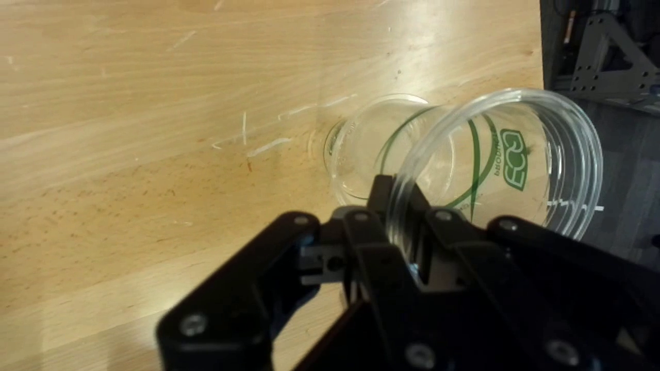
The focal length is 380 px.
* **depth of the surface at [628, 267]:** 0.102 m
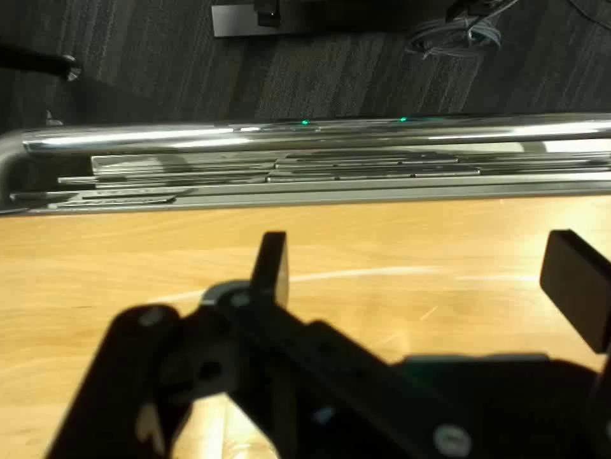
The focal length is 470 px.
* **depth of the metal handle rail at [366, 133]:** 0.367 m
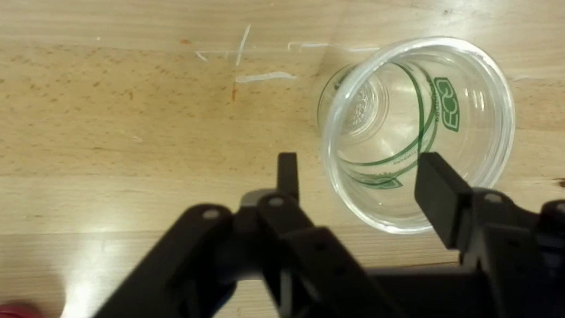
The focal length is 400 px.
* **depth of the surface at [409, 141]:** 0.293 m
